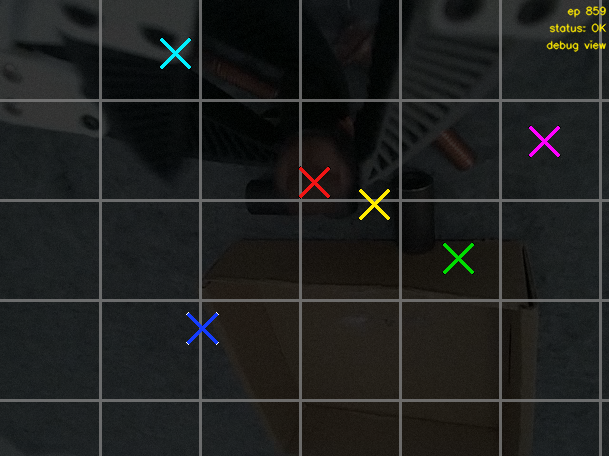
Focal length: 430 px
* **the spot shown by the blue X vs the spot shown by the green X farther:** spot shown by the blue X
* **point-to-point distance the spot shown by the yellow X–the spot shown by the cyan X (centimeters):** 16.4
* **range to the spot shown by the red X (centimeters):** 11.4
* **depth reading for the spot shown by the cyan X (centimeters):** 7.8
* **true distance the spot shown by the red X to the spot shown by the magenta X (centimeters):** 12.2
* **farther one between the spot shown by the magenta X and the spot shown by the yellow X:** spot shown by the yellow X
